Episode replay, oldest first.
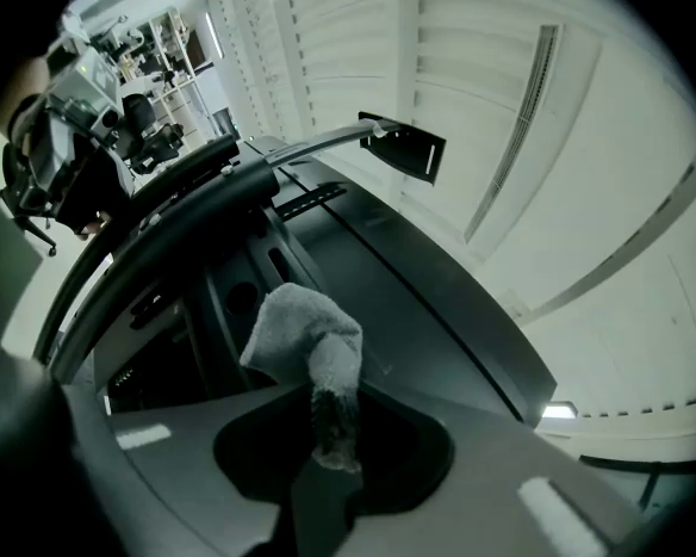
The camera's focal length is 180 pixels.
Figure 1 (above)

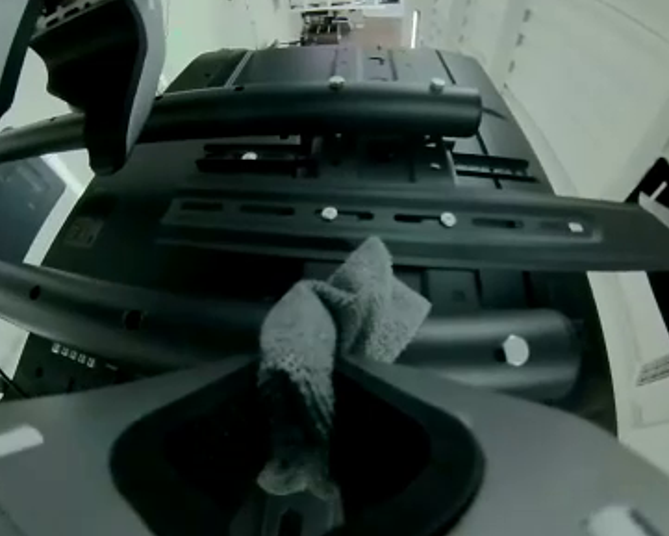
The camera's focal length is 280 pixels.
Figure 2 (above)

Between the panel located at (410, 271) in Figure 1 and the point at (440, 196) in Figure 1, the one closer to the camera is the panel located at (410, 271) in Figure 1.
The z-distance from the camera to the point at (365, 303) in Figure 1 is 216 millimeters.
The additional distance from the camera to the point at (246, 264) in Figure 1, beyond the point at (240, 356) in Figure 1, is 41 millimeters.
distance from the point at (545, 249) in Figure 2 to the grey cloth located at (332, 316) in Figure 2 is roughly 182 millimeters
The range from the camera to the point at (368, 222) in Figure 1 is 306 millimeters.
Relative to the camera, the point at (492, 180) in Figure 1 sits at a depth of 852 millimeters.
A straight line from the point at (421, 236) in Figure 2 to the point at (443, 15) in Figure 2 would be 4864 millimeters long.
